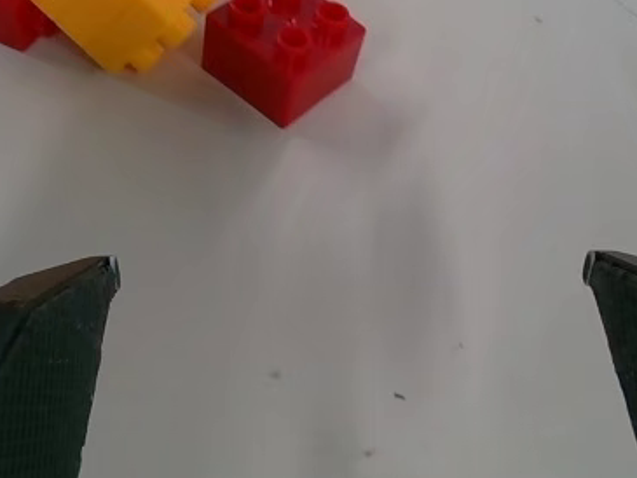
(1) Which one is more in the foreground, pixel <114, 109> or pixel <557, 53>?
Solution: Pixel <114, 109>.
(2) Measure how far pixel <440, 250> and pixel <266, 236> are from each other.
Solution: 0.045 meters.
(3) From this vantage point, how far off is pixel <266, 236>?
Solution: 0.173 meters.
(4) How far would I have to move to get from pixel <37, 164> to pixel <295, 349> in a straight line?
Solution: 0.079 meters.
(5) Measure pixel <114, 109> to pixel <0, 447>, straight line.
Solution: 0.132 meters.
